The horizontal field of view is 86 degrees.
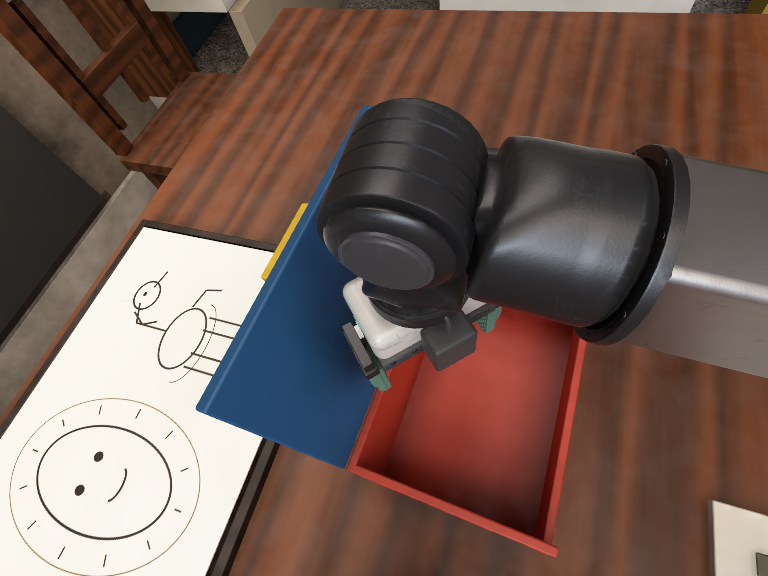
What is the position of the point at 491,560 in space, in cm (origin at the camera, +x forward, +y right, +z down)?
(42.0, 11.0, 27.8)

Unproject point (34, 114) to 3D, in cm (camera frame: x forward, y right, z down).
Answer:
(133.8, -113.7, -56.4)

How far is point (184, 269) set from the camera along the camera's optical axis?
2.085 ft

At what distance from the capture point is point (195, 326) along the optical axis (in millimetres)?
583

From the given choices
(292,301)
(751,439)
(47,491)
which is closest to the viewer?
(292,301)

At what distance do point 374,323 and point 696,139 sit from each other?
0.661m

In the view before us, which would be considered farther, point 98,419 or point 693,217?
point 98,419

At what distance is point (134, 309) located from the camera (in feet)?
2.013

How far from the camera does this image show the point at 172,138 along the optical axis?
131.3cm

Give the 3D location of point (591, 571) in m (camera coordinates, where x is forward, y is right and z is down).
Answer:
(0.404, 0.204, 0.278)

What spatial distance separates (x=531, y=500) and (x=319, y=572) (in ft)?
0.776

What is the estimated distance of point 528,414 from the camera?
465 millimetres

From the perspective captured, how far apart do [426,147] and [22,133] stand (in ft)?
5.478

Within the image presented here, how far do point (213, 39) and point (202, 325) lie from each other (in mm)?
2527

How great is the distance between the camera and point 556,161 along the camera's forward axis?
0.540ft

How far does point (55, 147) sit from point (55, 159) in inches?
1.98

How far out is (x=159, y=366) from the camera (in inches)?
22.10

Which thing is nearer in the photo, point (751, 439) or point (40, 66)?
point (751, 439)

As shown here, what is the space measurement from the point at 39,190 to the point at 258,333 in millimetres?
1586

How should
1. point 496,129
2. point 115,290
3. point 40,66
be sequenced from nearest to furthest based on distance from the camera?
1. point 115,290
2. point 496,129
3. point 40,66

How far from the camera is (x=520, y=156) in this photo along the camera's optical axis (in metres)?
0.174

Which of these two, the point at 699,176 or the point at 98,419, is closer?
the point at 699,176

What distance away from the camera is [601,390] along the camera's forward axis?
0.481 metres
